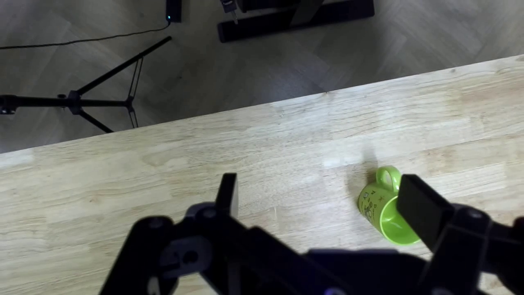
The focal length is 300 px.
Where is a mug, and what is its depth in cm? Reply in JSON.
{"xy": [379, 194], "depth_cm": 50.1}
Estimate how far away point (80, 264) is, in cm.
55.3
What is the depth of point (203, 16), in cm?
115.2
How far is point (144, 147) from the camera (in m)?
0.53
